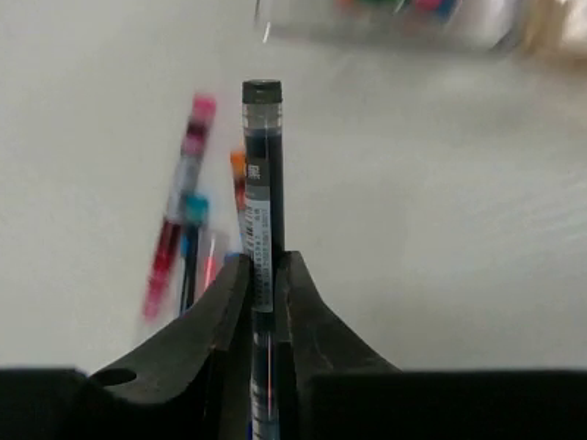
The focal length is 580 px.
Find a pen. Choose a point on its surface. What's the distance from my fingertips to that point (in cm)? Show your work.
Where the fingertips would meet: pixel (268, 265), depth: about 14.9 cm
Pen: pixel (203, 106), depth: about 26.3 cm
Forward = object depth - fingertip depth = 26.3 - 14.9 = 11.4 cm
Right of the fingertips: about -3.4 cm
Down from the fingertips: about -5.7 cm
Distance = sqrt(forward^2 + right^2 + down^2) = sqrt(11.4^2 + (-3.4)^2 + (-5.7)^2) = 13.2 cm
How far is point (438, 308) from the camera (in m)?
0.229
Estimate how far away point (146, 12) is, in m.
0.275
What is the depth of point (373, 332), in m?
0.241
